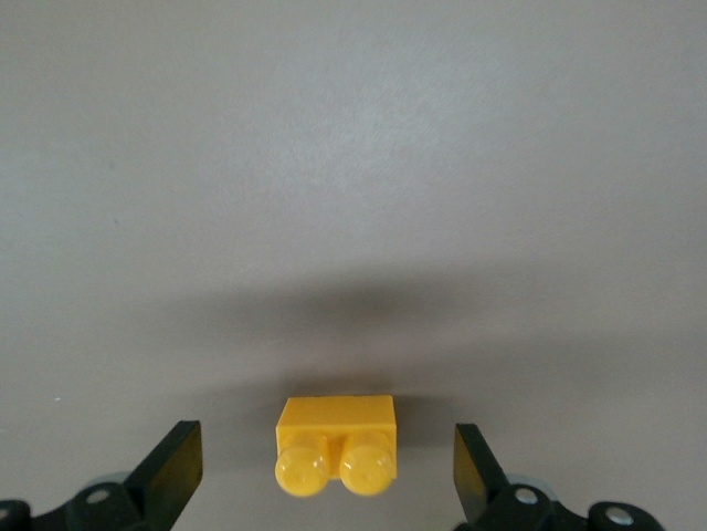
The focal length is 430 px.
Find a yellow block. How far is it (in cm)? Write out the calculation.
Location: (333, 437)
Edge pixels: (277, 446), (395, 444)
Size in pixels = √((395 − 277)² + (446 − 444)²) = 118 px
True size ≈ 6.0 cm
Distance from the camera = focal length × true size ÷ size in pixels = 430 × 6.0 ÷ 118 = 21.9 cm
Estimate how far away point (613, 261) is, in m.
0.24
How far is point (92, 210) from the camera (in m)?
0.24
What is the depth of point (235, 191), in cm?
24.0
